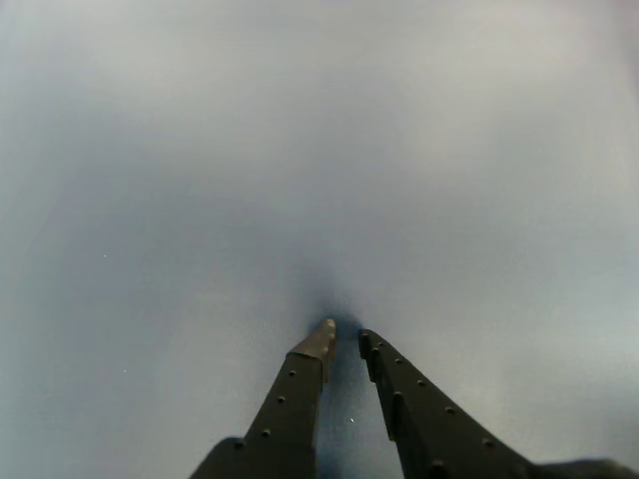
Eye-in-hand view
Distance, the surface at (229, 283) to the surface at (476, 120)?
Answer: 14.9 cm.
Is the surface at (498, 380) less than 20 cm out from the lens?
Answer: Yes.
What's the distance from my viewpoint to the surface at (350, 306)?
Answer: 12.3 cm.
